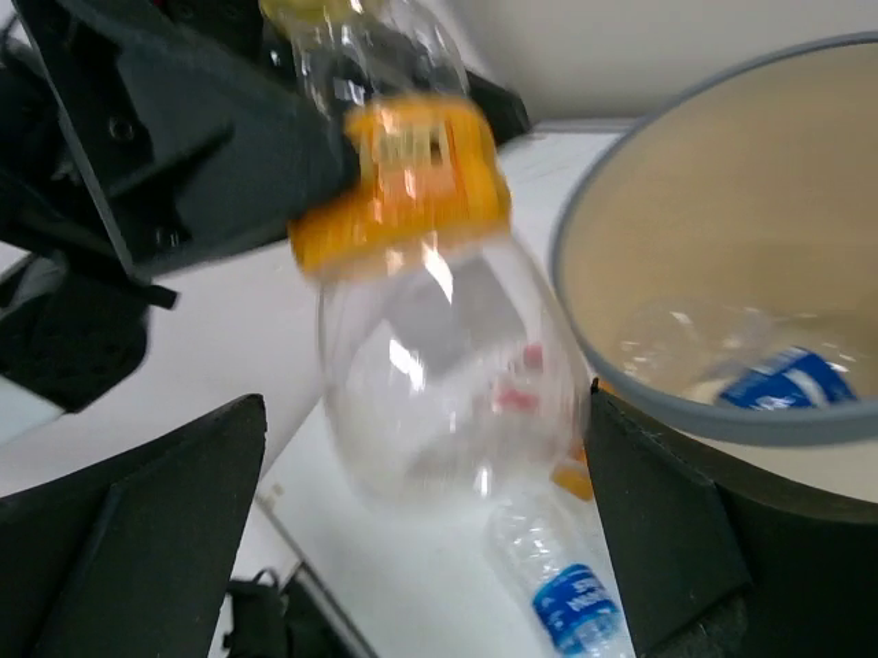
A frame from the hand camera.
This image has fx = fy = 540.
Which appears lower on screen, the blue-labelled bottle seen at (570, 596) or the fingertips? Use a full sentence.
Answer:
The blue-labelled bottle seen at (570, 596) is lower in the image.
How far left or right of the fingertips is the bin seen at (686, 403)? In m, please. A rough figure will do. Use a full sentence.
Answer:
To be in line with the bin seen at (686, 403), the fingertips should slide 0.11 metres to the right.
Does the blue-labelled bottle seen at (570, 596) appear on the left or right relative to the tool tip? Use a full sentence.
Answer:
To bring the tool in line with the blue-labelled bottle seen at (570, 596), nudge it right.
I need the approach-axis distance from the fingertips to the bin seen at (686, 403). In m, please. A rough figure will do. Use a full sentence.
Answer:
Depth-wise, along the approach, the bin seen at (686, 403) lies in front of the fingers by 0.05 metres.
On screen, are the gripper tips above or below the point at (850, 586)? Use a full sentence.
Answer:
In the image, the gripper tips are above the point at (850, 586).
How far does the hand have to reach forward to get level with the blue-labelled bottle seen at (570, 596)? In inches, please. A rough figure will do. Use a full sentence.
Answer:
The remaining forward travel before the fingers are even with the blue-labelled bottle seen at (570, 596) is 1 inch.
